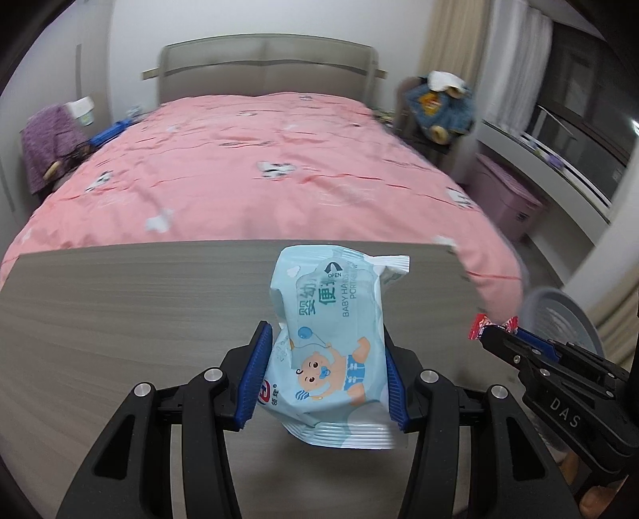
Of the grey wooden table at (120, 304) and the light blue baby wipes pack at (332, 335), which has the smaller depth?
the light blue baby wipes pack
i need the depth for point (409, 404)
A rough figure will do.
approx. 3 in
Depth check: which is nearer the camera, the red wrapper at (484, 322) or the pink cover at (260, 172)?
the red wrapper
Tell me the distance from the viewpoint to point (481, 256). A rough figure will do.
approx. 18 in
